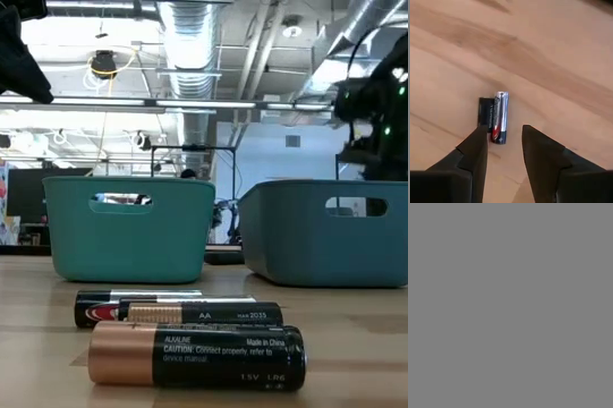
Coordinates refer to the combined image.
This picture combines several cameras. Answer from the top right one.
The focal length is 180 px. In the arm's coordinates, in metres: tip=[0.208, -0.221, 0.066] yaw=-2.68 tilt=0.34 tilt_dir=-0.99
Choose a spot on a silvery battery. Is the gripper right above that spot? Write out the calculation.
Silvery battery: at (499, 118)
Where the gripper would land: (500, 122)
Error right in the picture ≈ 0.000 m
Error up in the picture ≈ 0.004 m
Picture right, in the arm's axes = (cos(yaw), sin(yaw)) = (cos(-2.68), sin(-2.68)) = (-0.895, -0.445)
Picture up, in the arm's axes = (-sin(yaw), cos(yaw)) = (0.445, -0.895)
Move = error right × picture right + error up × picture up = 0.000 × (-0.895, -0.445) + 0.004 × (0.445, -0.895) = (0.002, -0.004) m
Target = tip + move = (0.208, -0.221) + (0.002, -0.004) = (0.210, -0.225) m
Length of the move = √(0.002² + (-0.004)²) = 0.004 m
Lined up (within 0.02 m)? 0.004 < 0.02, so yes
